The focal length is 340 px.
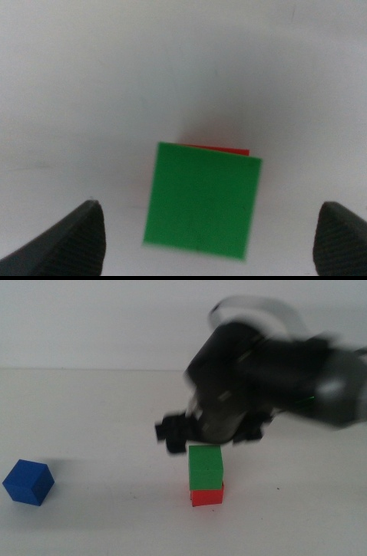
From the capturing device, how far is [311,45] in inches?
10.02

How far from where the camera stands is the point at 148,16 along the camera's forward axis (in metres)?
0.248

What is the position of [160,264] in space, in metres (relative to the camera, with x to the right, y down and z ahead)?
(-0.016, 0.088, 0.243)

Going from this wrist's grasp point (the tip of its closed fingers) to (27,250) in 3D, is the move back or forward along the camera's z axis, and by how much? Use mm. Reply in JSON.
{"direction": "back", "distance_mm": 34}

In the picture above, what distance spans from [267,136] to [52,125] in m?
0.153

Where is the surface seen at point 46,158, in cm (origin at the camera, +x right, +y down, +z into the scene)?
(-9.6, 1.4, 24.2)

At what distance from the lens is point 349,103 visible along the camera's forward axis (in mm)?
254

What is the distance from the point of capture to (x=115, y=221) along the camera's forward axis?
0.243 m

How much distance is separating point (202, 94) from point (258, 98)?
1.59 inches

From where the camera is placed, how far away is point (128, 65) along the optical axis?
0.247 meters

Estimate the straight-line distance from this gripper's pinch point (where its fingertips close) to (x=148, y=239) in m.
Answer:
0.045

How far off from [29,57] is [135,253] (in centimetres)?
15.6

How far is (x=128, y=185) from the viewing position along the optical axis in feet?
0.800

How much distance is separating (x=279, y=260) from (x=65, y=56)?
0.209 meters

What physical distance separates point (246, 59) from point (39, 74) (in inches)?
5.82

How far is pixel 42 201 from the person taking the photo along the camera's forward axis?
24.1 cm

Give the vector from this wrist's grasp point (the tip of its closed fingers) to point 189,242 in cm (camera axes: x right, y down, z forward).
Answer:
(-0.5, 1.5, 3.7)

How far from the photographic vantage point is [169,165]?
0.158m

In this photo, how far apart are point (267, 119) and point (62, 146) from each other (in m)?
0.148

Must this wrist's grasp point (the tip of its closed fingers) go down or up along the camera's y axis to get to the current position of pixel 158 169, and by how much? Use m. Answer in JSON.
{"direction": "up", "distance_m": 0.019}

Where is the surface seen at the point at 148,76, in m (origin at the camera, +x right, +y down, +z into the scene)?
(-0.025, -0.044, 0.247)

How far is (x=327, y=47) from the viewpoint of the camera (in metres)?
0.255
